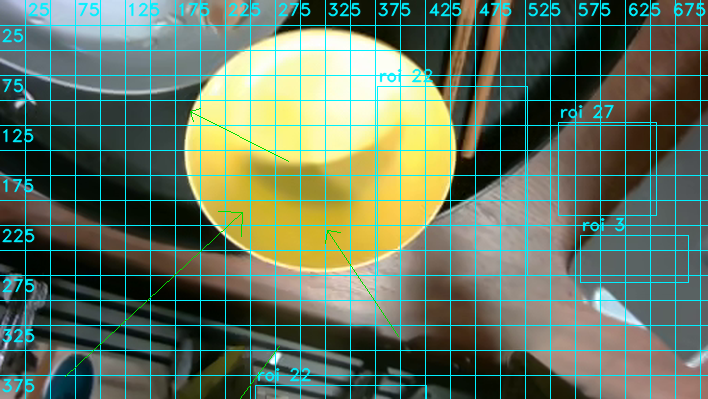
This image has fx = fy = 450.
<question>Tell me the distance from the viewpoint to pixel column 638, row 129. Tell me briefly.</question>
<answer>The camera is 26.0 centimeters from pixel column 638, row 129.</answer>
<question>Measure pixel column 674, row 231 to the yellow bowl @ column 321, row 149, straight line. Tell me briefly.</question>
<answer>21.1 centimeters or so.</answer>
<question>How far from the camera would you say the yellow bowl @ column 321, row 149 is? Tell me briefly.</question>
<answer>About 24.6 centimeters.</answer>
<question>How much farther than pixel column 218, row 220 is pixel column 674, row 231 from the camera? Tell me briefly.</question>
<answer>Pixel column 674, row 231 is 3.9 centimeters farther back.</answer>
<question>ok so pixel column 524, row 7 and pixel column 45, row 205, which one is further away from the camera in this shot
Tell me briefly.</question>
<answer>It's pixel column 45, row 205.</answer>
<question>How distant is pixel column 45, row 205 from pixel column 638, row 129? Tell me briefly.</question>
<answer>It's about 34.9 centimeters.</answer>
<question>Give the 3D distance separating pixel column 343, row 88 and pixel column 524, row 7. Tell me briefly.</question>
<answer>Around 9.7 centimeters, point to point.</answer>
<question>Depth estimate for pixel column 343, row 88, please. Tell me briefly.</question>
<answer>Roughly 22.8 centimeters from the viewpoint.</answer>
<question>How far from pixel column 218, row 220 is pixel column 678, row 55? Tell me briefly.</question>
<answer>Approximately 26.1 centimeters.</answer>
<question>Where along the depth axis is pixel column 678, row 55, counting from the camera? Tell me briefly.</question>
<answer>That's 23.8 centimeters.</answer>
